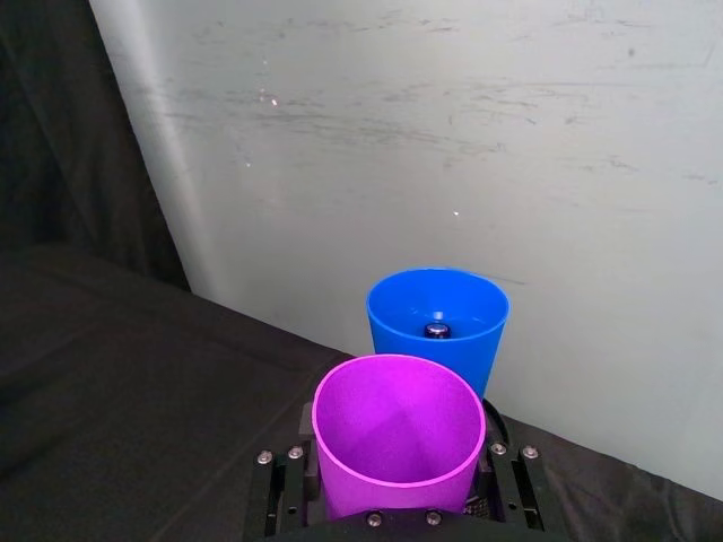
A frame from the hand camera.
[request] What's the z-distance of the blue cup at column 437, row 328 from the camera (inches)? A rough figure will do.
[reply] 9 inches
[request] Which lies at the greater depth: point column 575, row 381 or point column 276, row 254?
[reply] point column 276, row 254
[request] distance from point column 93, row 210 to the blue cup at column 437, row 328 (inches)? A rough figure will do.
[reply] 32 inches
[request] How far away from the viewer does point column 479, row 304 sit (inches)? A rough figure will do.
[reply] 9 inches
